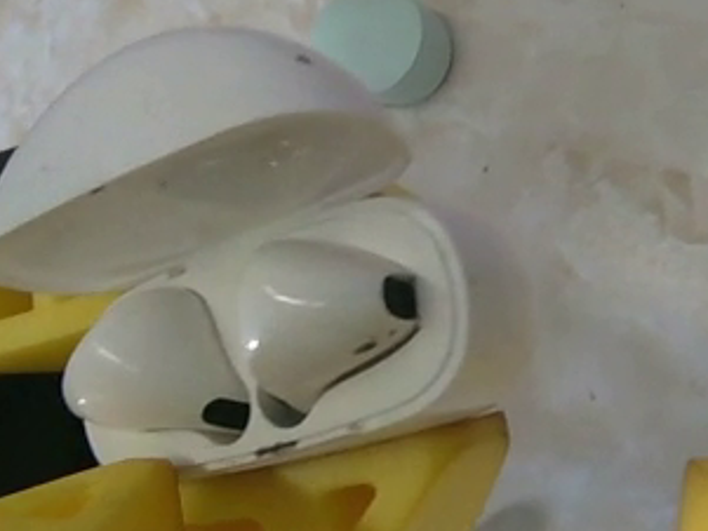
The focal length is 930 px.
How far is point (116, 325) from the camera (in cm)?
9.2
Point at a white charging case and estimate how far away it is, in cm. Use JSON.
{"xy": [212, 144], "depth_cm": 7.6}
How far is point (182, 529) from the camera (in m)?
0.094
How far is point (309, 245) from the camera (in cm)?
8.3
